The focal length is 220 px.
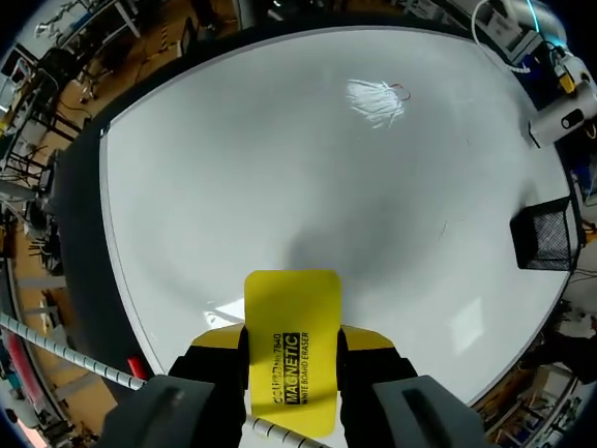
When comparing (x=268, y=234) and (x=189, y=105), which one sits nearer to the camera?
(x=268, y=234)

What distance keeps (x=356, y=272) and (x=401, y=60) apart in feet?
0.95

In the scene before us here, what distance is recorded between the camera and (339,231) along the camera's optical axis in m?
0.18

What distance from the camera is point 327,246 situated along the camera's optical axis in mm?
183

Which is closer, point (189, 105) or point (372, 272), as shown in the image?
point (372, 272)

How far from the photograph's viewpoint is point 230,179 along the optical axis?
0.631 feet

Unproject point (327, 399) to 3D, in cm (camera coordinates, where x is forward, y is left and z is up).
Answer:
(8.4, -1.6, -8.9)

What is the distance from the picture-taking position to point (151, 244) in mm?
184

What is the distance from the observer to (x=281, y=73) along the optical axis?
21.0cm

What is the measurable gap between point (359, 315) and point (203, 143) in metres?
0.22

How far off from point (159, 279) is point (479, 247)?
34.2cm

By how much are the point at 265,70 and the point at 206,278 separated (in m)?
0.24

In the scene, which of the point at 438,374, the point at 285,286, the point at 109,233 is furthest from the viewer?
the point at 109,233

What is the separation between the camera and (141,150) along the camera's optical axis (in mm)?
199

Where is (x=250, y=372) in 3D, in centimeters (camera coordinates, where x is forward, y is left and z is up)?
(8.6, 2.3, -7.2)

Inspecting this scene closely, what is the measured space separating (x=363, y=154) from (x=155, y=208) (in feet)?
0.70

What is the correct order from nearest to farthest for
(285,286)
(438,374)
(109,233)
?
(285,286) < (438,374) < (109,233)

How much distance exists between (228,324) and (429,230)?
0.686 ft

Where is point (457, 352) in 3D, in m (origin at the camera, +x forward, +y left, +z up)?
(0.165, -0.183, -0.142)

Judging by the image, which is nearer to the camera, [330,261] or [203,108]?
[330,261]

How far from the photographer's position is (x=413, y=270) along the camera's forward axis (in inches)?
7.07

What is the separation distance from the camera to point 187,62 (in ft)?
0.72

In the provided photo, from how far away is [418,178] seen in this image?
192 millimetres
